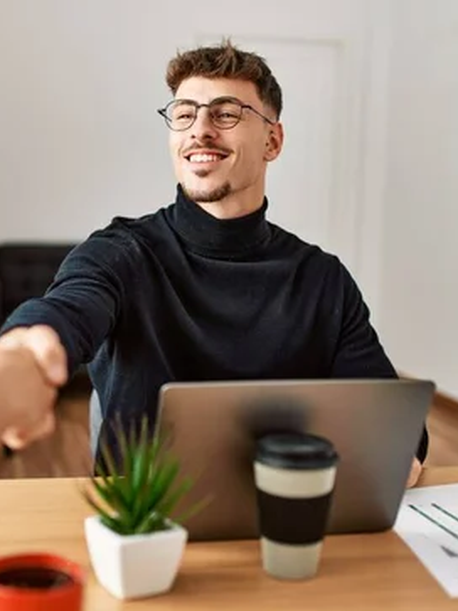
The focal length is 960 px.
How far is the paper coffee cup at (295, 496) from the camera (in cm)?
105.2
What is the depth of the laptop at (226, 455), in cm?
109.7
